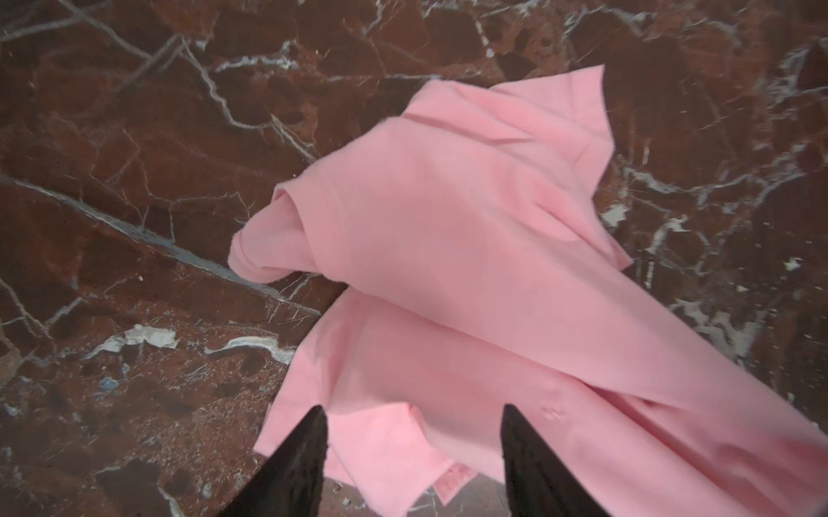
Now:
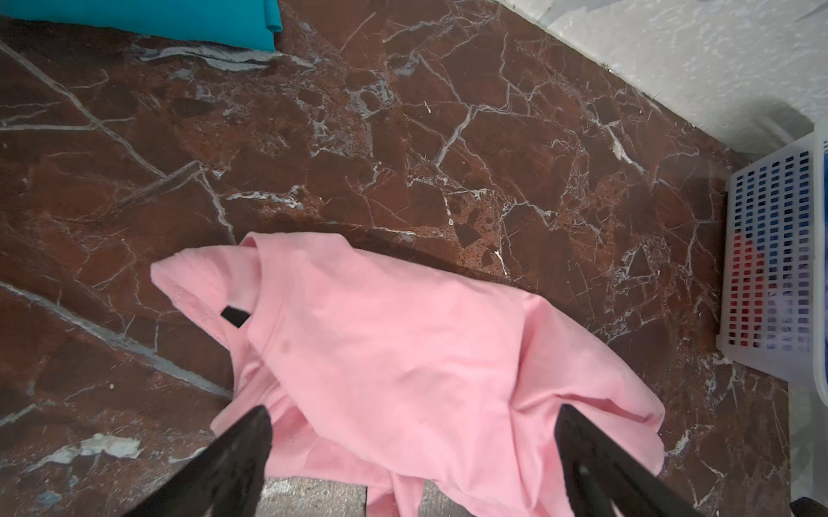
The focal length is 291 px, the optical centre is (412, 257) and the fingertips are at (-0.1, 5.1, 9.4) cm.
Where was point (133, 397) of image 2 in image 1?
[162, 289]
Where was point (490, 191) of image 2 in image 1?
[542, 1]
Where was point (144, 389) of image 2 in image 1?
[170, 280]
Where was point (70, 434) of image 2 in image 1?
[114, 324]
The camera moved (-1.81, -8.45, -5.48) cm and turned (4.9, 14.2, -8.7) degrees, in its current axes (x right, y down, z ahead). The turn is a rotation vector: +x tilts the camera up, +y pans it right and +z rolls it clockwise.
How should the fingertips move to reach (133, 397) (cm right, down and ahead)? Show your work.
Same point in image 1: (162, 289)
Lens distortion: small
Corrected for the turn = (162, 289) rotated by (-4.9, -14.2, 8.7) degrees = (-10, 271)
Disparity in x = -10 - 133 = -143 px
Pixels from centre = -10 - 412 = -422 px
Depth = (focal length · move right - pixels from centre · move ahead) / disparity = (291 · (-1.81) - (-422) · (-5.48)) / (-143) = (-526.71 - 2312.56) / (-143) = -2839.27 / (-143) = 19.9 cm
Right of the camera ≈ -19.1 cm
Down from the camera ≈ 9.0 cm
From the fingertips = (right, down, depth) - fingertips = (-19.1, 9.0, 19.9) - (-0.1, 5.1, 9.4) = (-19.0, 3.9, 10.5) cm
Between the fingers? no
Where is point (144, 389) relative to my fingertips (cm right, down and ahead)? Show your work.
Same point in image 1: (170, 280)
Lens distortion: small
Corrected for the turn = (170, 280) rotated by (-4.9, -14.2, 8.7) degrees = (7, 261)
Disparity in x = 7 - 144 = -137 px
Pixels from centre = 7 - 412 = -405 px
Depth = (focal length · move right - pixels from centre · move ahead) / disparity = (291 · (-1.81) - (-405) · (-5.48)) / (-137) = (-526.71 - 2219.4) / (-137) = -2746.11 / (-137) = 20.0 cm
Right of the camera ≈ -18.5 cm
Down from the camera ≈ 8.6 cm
From the fingertips = (right, down, depth) - fingertips = (-18.5, 8.6, 20.0) - (-0.1, 5.1, 9.4) = (-18.4, 3.5, 10.6) cm
Between the fingers? no
